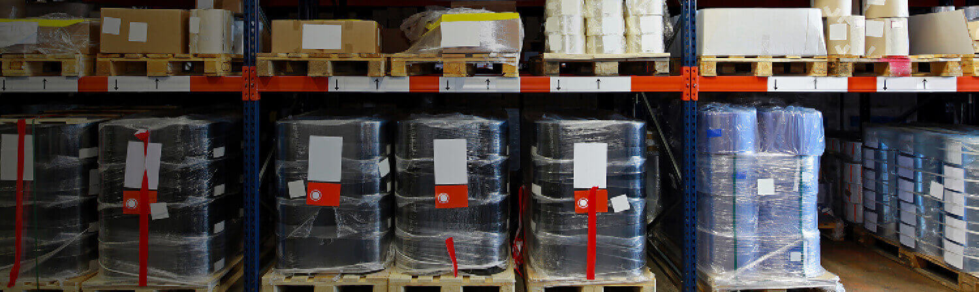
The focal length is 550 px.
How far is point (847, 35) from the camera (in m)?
3.96
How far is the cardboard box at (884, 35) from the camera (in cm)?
405.9
